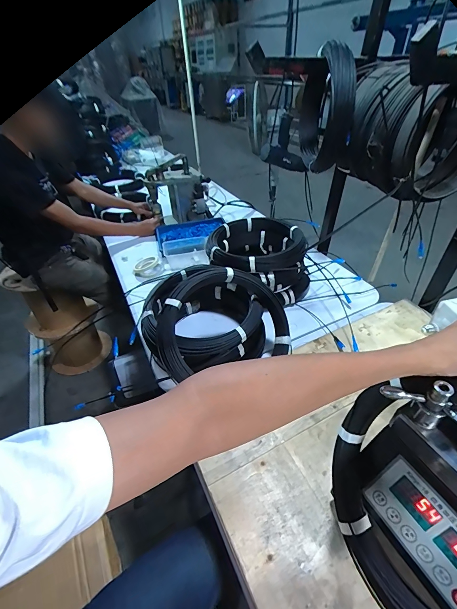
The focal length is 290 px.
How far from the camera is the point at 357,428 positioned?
0.41m

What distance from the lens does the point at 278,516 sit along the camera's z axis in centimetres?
49.4

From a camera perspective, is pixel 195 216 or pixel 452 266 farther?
pixel 195 216

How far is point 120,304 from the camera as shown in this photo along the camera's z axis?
1.52 metres

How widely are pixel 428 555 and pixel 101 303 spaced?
1487 mm

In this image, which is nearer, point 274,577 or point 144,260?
point 274,577

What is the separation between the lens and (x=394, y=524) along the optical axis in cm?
38.3

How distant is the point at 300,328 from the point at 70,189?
1.27 meters

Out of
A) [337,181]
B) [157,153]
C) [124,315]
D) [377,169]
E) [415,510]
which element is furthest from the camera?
[157,153]

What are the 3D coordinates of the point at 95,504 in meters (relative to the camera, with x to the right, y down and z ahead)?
(-0.090, 0.136, 0.200)

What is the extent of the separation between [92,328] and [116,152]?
137.7cm

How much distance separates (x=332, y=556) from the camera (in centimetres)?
45.2

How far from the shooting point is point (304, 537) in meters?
0.47

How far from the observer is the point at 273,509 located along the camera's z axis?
502 mm

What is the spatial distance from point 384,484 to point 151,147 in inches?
110.40

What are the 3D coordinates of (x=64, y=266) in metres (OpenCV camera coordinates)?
(-0.734, -0.171, 1.319)

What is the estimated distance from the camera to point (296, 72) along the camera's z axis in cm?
75.5

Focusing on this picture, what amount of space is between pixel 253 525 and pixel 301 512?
85 mm

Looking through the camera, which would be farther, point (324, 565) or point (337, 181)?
point (337, 181)

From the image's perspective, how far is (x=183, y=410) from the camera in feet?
0.82

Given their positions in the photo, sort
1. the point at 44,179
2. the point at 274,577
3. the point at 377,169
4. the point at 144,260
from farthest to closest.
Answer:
the point at 44,179
the point at 144,260
the point at 377,169
the point at 274,577

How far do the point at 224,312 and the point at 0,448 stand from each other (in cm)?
76.1

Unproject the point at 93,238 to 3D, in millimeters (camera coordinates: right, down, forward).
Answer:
(-689, -337, 1504)
